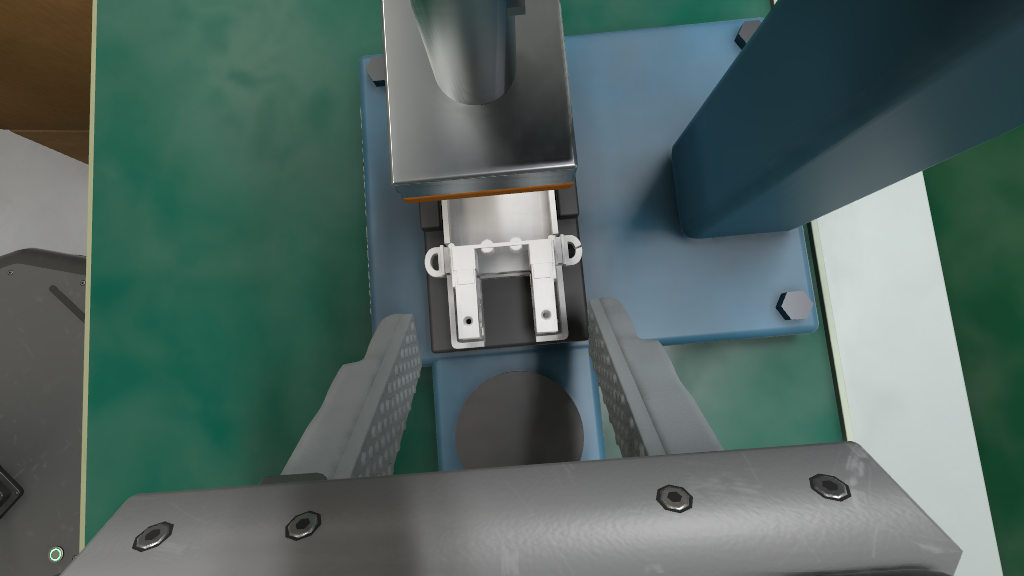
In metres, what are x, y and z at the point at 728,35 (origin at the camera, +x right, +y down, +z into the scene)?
(0.098, -0.114, 0.224)

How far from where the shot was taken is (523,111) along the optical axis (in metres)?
0.106

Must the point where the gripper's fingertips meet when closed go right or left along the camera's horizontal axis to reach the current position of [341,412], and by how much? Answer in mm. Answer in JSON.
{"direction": "left", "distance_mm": 35}

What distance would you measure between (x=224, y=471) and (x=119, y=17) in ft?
0.767

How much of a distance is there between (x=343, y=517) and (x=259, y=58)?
0.833 ft

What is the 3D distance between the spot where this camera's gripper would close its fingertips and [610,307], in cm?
3.6

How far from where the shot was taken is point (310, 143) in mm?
242

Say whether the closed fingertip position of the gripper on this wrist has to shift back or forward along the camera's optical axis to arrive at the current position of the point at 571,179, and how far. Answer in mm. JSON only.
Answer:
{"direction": "back", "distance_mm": 52}

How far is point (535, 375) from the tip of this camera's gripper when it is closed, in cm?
4.7

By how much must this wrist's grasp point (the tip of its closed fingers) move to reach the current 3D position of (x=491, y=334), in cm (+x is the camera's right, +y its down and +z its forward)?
(-0.5, 0.3, 2.9)

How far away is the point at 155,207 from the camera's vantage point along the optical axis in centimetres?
24.0

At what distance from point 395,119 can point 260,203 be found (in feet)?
0.536

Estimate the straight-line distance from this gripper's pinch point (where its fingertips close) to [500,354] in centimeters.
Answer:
4.8

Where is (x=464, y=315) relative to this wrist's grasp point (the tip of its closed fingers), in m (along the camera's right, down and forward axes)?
(-0.014, -0.005, 0.011)

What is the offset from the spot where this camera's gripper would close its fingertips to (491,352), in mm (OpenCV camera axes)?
(-6, 12, 46)

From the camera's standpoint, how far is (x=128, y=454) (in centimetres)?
22.5

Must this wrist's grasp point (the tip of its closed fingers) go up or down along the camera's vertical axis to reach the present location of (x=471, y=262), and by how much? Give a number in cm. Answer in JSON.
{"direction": "up", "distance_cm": 2.4}

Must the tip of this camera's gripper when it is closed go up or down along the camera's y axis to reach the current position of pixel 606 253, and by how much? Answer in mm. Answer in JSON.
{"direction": "up", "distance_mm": 30}

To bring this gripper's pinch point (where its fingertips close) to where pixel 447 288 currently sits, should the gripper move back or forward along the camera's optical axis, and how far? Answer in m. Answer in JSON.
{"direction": "forward", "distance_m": 0.032}

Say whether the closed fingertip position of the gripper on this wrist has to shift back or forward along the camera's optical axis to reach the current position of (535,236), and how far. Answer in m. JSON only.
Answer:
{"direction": "forward", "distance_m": 0.032}
